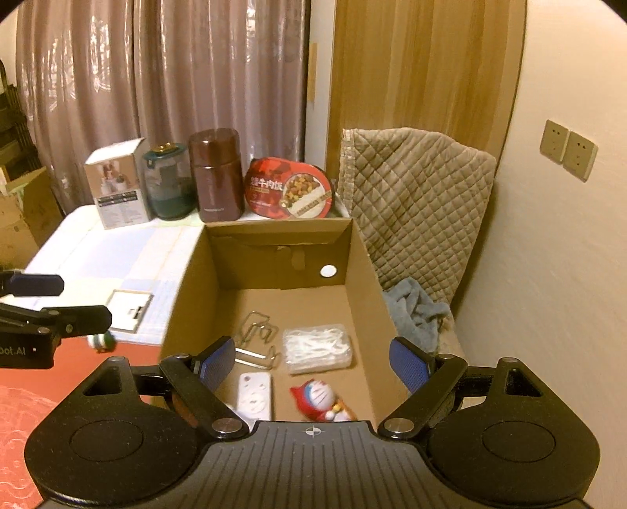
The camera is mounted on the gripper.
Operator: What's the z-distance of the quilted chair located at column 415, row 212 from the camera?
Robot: 68.8 cm
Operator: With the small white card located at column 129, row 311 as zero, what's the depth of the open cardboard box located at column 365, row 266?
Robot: -6.5 cm
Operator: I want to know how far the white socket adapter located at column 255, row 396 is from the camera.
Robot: 32.0 cm
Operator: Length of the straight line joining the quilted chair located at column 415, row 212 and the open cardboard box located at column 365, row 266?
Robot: 41.2 cm
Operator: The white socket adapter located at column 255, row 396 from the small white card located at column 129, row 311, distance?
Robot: 26.7 cm
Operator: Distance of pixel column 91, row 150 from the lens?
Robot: 124.4 cm
